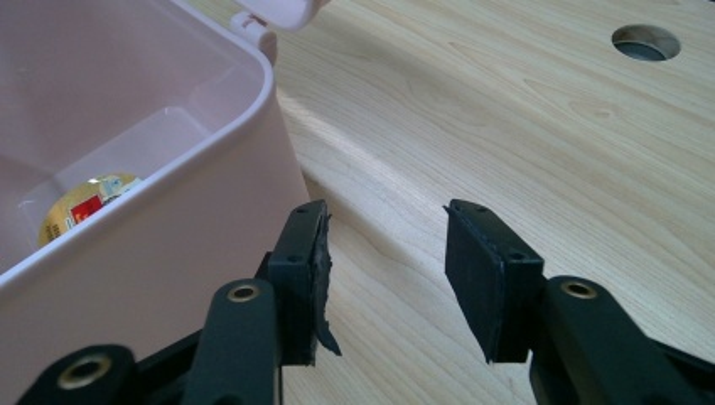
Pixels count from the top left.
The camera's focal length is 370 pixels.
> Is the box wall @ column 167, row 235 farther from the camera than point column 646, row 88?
no
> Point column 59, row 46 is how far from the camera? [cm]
23.9 cm.
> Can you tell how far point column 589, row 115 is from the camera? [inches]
Its depth is about 10.3 in.
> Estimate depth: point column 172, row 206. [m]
Somewhere near 0.116 m.
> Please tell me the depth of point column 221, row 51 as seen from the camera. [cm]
15.5 cm.
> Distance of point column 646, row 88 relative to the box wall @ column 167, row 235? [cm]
Close to 33.2 cm.
